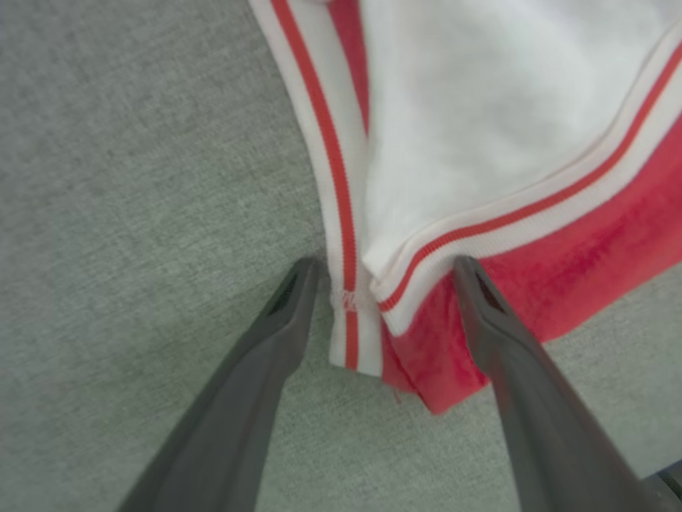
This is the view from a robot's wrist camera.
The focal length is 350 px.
Operator: Has pixel (662, 237) got more than 8.6 inches of space between it and the camera? True or false?
Robot: false
Operator: How long would a straight line from pixel (244, 484) to pixel (334, 149) be (inches)? Leave out the unit.
Robot: 2.9
Operator: Now determine: pixel (470, 217) or pixel (244, 484), which is farther from the camera?
Robot: pixel (470, 217)
Operator: How much distance separates the camera from pixel (334, 149) (inches)? Leave out the unit.
Robot: 3.4
Operator: Next, the distance between pixel (617, 276) and pixel (662, 237). [inches] Leave out the unit.
Robot: 0.7
Operator: How much is the distance from pixel (239, 240) to pixel (470, 217) (inches)? Leave out the unit.
Robot: 2.5
